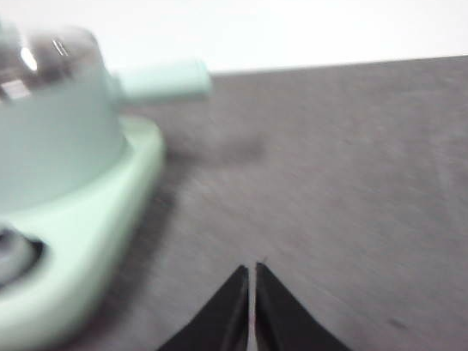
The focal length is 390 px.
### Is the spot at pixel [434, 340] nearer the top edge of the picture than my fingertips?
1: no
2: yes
1

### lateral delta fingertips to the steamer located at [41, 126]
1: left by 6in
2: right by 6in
1

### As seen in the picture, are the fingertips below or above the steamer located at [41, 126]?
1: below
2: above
1

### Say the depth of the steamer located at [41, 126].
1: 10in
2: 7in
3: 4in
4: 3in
1

